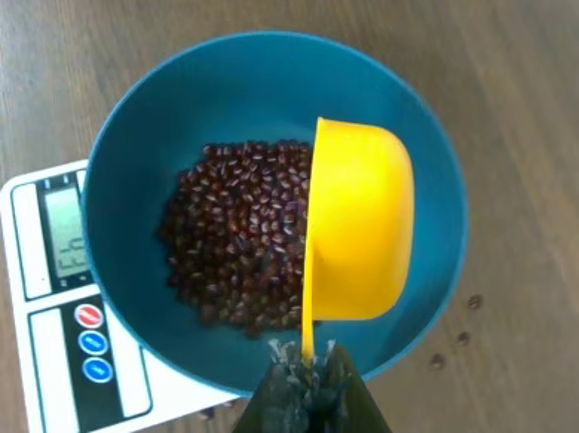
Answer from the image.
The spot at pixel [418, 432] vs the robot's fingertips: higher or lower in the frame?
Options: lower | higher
lower
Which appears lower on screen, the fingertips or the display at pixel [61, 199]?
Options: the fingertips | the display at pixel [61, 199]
the fingertips
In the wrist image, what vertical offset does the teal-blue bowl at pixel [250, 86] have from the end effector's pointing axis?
up: 1.5 centimeters
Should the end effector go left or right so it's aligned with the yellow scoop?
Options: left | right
right
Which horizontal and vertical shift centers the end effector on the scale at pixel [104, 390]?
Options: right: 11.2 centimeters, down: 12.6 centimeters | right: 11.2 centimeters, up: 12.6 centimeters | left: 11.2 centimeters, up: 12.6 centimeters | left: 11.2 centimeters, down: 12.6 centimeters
left: 11.2 centimeters, down: 12.6 centimeters
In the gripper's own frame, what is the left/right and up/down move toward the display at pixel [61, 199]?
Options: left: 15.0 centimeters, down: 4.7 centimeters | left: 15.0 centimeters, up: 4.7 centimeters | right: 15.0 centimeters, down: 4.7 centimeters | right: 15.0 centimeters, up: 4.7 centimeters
left: 15.0 centimeters, down: 4.7 centimeters
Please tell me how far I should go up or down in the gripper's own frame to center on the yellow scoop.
up: 1.4 centimeters
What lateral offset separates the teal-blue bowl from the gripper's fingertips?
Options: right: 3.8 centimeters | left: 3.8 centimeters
left: 3.8 centimeters
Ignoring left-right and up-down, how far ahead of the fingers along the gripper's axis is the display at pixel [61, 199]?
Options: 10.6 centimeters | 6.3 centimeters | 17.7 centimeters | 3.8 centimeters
17.7 centimeters
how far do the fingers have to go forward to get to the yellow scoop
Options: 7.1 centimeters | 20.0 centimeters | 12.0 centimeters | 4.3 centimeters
4.3 centimeters
